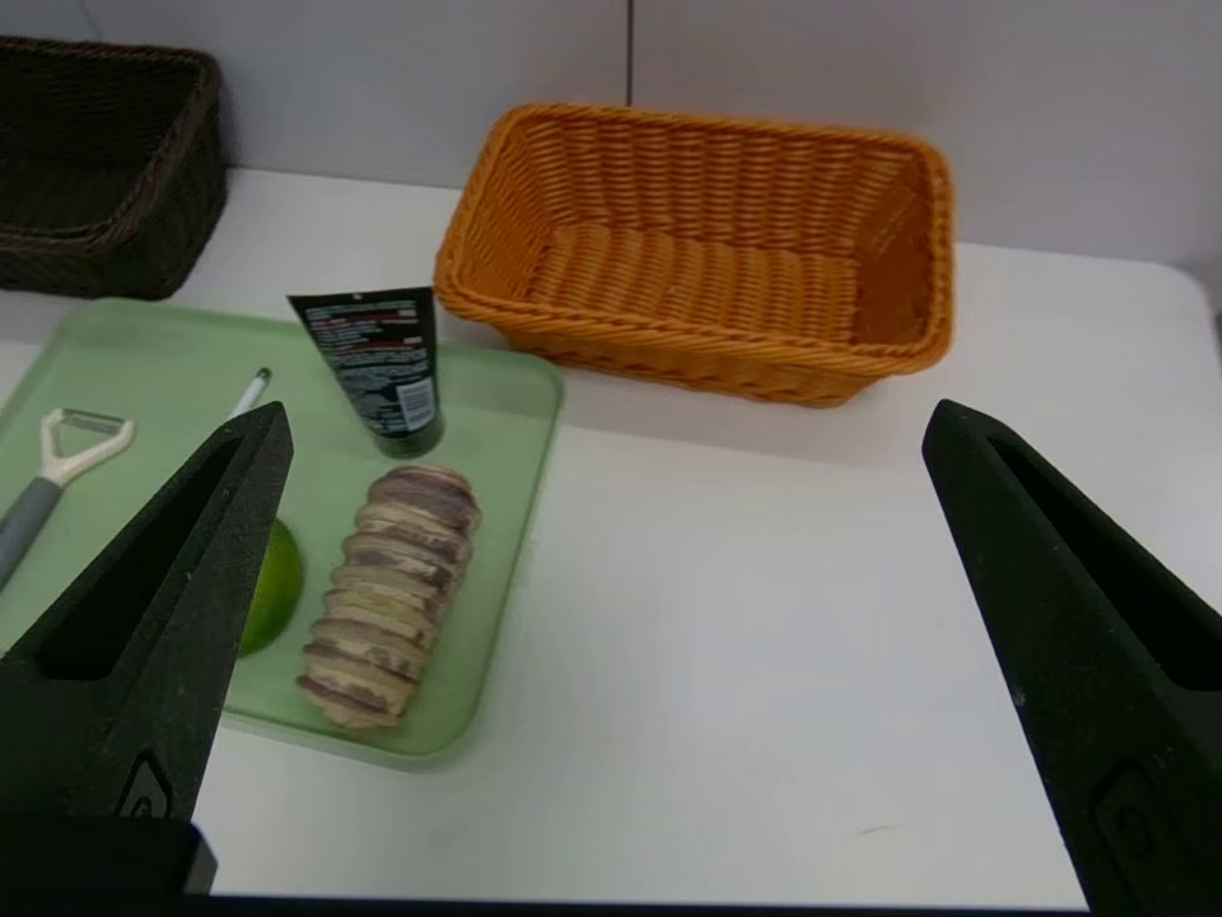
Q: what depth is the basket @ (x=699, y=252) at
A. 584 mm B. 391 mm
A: A
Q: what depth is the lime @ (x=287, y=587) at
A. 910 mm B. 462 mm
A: B
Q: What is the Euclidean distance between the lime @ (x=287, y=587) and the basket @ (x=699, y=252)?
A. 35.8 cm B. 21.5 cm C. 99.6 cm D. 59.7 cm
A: A
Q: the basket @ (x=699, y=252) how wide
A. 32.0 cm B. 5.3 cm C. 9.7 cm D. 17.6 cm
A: D
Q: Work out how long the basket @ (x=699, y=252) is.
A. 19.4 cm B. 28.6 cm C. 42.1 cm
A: B
